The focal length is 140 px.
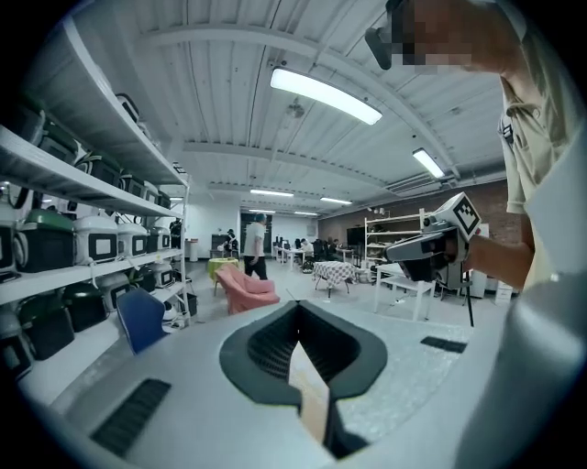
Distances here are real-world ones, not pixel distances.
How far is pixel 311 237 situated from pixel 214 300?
14.904 ft

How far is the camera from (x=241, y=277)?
5.764ft

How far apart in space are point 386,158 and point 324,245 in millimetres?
3746

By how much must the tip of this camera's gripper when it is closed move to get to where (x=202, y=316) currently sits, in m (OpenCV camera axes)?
(-1.405, 1.210, 1.570)

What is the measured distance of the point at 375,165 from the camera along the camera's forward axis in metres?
2.747

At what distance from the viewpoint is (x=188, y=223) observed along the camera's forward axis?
4.201 metres

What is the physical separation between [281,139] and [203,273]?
13.318ft

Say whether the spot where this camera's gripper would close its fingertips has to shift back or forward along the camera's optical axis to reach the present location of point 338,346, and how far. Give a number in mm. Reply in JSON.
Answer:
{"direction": "back", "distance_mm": 52}

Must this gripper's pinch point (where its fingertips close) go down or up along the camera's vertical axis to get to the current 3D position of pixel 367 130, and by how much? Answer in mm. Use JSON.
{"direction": "up", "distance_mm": 1685}

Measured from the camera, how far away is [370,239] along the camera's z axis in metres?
4.700

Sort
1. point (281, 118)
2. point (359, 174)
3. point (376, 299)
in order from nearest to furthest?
point (281, 118)
point (376, 299)
point (359, 174)

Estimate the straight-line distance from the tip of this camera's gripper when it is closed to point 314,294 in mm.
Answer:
3054

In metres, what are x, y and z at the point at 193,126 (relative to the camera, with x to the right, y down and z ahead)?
(-1.615, -1.699, 1.576)

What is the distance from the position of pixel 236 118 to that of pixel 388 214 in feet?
15.280

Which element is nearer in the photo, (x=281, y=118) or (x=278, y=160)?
(x=281, y=118)

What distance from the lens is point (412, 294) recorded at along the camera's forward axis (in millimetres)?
2421

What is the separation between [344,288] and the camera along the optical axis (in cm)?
321.9

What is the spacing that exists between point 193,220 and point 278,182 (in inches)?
129.23

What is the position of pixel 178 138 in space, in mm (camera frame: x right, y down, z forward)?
(-1902, -1553, 1597)

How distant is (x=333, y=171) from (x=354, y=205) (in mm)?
2731

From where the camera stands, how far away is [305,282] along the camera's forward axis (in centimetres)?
365.5

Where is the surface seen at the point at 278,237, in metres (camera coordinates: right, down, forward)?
(-0.664, 0.182, 5.607)

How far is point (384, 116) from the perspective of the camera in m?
1.387

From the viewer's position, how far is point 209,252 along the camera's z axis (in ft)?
14.477

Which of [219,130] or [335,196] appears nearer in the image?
[219,130]

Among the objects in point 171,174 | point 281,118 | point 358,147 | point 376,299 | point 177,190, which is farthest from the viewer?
point 177,190

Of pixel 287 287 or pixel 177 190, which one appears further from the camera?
pixel 177 190
